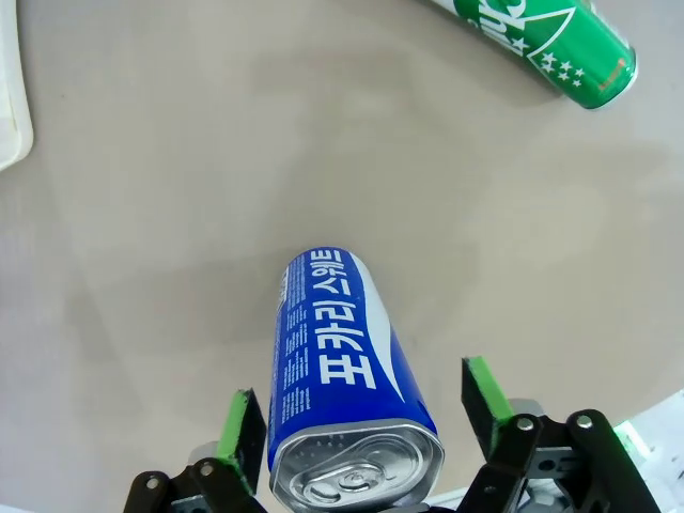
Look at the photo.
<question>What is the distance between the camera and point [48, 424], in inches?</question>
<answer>9.5 inches</answer>
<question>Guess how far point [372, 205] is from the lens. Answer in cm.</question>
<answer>20.5 centimetres</answer>
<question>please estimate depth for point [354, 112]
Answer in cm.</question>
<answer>18.6 centimetres</answer>
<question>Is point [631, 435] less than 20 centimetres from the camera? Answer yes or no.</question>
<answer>No</answer>
